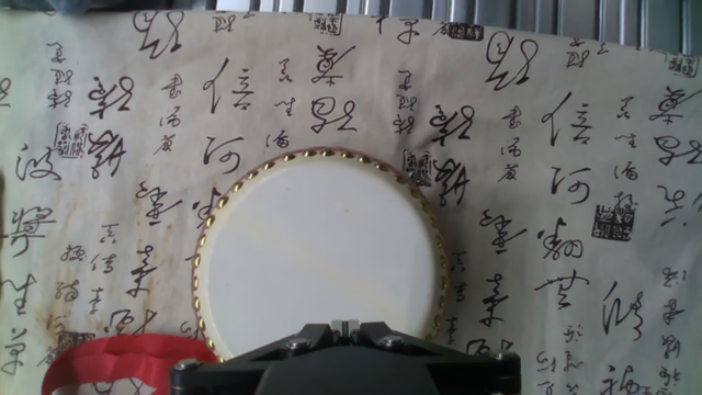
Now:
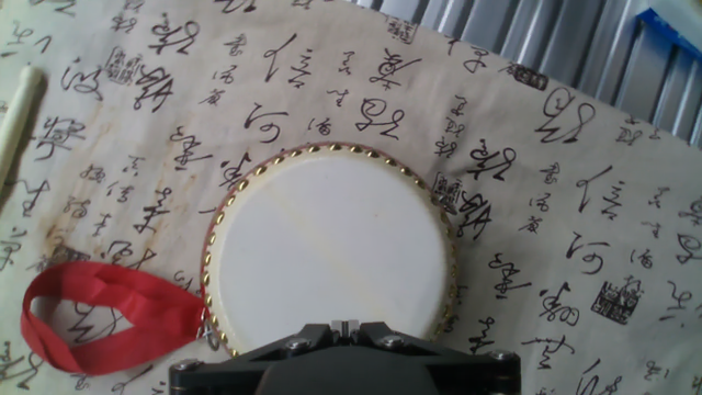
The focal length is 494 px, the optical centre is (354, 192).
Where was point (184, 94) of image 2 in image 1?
[137, 149]
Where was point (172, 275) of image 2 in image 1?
[178, 328]
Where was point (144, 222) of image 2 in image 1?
[135, 285]
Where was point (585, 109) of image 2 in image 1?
[527, 45]
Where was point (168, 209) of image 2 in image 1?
[154, 265]
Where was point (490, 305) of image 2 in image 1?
[493, 262]
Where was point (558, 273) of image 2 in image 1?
[549, 211]
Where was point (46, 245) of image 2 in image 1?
[49, 336]
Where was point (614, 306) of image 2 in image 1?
[613, 226]
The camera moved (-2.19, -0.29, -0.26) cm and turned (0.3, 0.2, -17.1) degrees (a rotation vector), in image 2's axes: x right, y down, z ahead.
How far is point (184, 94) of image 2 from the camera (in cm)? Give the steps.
Match in image 1: (137, 149)
Lens distortion: small
With the camera's turn undone = (137, 149) rotated by (-0.3, -0.2, 17.1) degrees = (157, 89)
Shift in x = 157 - 184 = -27 px
Pixels from centre = 157 - 354 = -197 px
Depth = (focal length * move right - pixels from centre * move ahead) / shift = (494 * (-2.19) - (-197) * (-0.26)) / (-27) = (-1081.86 - 51.22) / (-27) = -1133.08 / (-27) = 42.0 cm
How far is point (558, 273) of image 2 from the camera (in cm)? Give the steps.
Match in image 1: (549, 211)
Lens distortion: small
With the camera's turn undone = (549, 211) rotated by (-0.3, -0.2, 17.1) degrees = (533, 270)
Shift in x = 533 - 558 = -25 px
Pixels from centre = 533 - 354 = 179 px
Depth = (focal length * move right - pixels from centre * move ahead) / shift = (494 * (-2.19) - 179 * (-0.26)) / (-25) = (-1081.86 - (-46.54)) / (-25) = -1035.32 / (-25) = 41.4 cm
